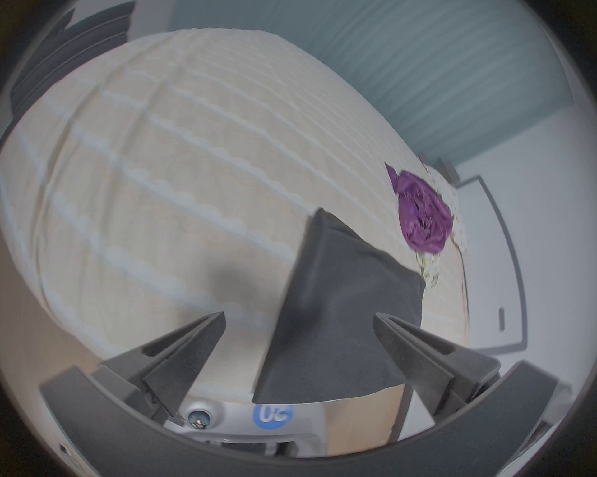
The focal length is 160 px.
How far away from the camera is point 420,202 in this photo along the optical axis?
397mm

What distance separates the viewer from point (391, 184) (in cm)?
43.6

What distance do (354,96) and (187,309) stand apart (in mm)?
1073

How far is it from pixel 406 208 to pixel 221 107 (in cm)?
48.1

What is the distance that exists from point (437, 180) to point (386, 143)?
32.39 inches

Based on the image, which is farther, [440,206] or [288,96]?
[440,206]

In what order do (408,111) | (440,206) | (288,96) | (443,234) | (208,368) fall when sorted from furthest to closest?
(408,111) → (440,206) → (443,234) → (288,96) → (208,368)

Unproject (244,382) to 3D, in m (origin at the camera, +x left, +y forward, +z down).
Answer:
(0.049, 0.114, 0.133)

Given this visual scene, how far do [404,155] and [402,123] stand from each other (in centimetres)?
79.1

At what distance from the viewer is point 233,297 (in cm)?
13.6

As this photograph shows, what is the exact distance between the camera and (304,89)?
0.35 metres

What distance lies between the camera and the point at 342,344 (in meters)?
0.16

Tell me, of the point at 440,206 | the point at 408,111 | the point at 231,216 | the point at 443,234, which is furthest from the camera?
the point at 408,111

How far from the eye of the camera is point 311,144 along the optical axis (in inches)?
10.73

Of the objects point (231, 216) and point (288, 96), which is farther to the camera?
point (288, 96)

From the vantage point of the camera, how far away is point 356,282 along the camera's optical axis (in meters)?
0.20

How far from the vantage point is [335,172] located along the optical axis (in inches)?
11.10

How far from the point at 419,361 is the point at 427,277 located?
0.48 meters

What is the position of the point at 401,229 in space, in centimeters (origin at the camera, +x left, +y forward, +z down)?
(-27.2, 37.7, -2.4)

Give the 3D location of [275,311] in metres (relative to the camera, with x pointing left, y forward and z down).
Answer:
(0.022, 0.152, 0.072)

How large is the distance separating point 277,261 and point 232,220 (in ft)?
0.21

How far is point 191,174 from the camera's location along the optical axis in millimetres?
146

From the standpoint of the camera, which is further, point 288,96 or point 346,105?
point 346,105
